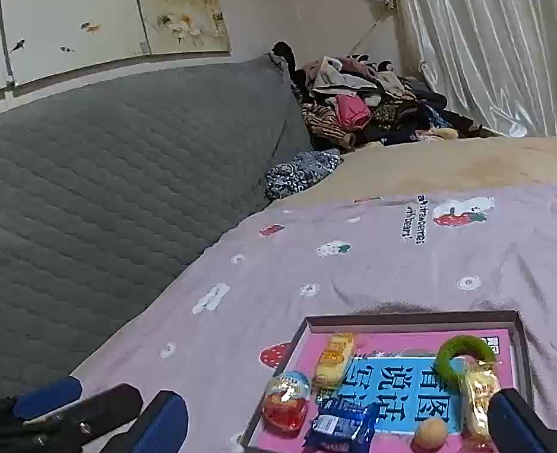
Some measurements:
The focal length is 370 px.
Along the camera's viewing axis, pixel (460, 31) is 1.98 m out.
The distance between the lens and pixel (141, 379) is 0.54 m.
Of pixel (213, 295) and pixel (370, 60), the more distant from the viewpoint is pixel (370, 60).
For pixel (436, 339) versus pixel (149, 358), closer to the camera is pixel (436, 339).
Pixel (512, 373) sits 0.33 m from the camera.
